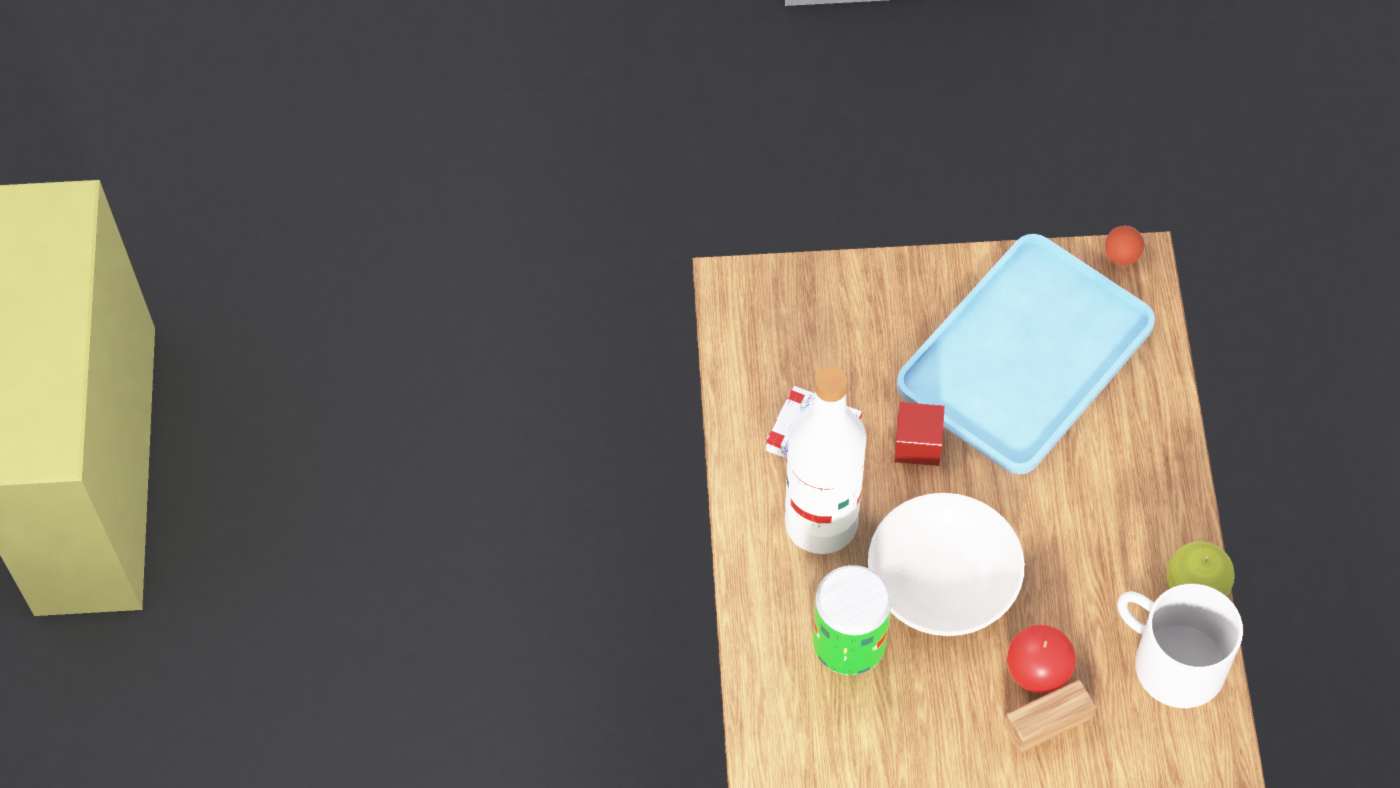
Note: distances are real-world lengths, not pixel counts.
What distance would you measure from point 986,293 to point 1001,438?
0.585 ft

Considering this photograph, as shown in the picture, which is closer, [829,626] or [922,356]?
[829,626]

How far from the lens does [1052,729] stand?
2.623 m

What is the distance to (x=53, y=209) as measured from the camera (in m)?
3.586

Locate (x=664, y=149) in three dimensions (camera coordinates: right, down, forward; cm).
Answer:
(-5.5, -37.8, 411.4)

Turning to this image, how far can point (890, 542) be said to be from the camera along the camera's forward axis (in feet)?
8.963

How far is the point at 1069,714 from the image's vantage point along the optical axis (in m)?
2.621

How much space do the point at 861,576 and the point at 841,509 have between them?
8.3 cm

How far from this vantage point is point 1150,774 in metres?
2.628

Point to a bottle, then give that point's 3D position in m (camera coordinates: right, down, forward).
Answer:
(825, 468), at (0.122, 0.072, 2.582)

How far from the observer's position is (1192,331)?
3949mm

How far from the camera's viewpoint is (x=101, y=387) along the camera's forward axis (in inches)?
139.71

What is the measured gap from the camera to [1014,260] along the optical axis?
2912 millimetres

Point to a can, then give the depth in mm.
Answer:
[851,620], 2591 mm

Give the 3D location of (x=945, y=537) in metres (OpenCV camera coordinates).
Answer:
(0.253, 0.148, 2.748)

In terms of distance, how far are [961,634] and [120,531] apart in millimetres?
1422

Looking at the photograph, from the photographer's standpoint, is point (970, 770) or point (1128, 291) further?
point (1128, 291)

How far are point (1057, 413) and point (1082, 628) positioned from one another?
0.810 feet

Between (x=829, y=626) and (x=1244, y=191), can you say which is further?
(x=1244, y=191)
